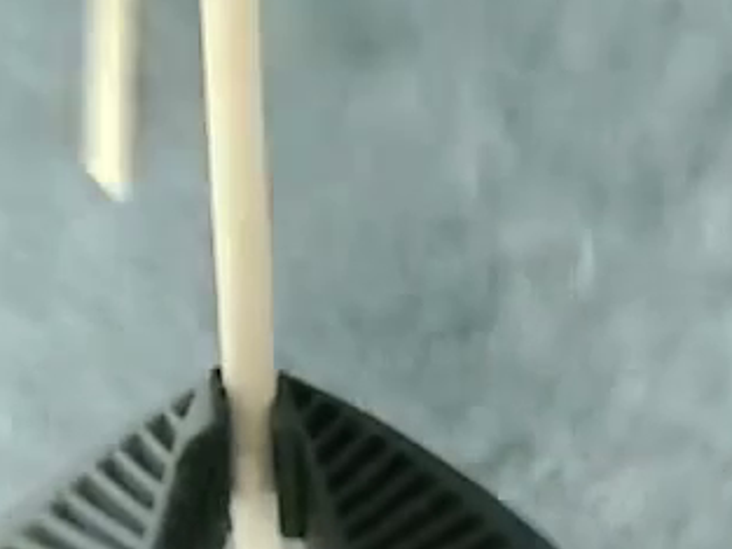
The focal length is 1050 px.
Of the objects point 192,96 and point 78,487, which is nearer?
point 78,487

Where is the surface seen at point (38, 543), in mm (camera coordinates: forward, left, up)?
(97, 30, -24)

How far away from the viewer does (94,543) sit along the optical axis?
97mm

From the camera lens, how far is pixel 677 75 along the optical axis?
0.639 feet

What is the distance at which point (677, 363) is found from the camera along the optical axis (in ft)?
0.677

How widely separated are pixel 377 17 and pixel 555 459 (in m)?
0.093

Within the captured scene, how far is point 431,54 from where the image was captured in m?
0.198

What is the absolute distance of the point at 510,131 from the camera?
20.0 centimetres

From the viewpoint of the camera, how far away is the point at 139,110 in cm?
20.4

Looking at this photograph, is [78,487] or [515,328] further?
[515,328]

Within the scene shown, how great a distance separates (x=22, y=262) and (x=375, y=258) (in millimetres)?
71

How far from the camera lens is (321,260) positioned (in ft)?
0.679

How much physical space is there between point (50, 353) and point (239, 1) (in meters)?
0.125

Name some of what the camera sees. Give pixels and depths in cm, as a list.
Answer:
- thin pale wooden chopstick (228, 127): 11.5 cm

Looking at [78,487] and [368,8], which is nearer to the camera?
[78,487]

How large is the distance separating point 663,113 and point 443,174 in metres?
0.042

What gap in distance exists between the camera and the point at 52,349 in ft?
0.704

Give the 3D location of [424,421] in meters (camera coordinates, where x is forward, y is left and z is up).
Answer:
(0.212, -0.012, -0.029)
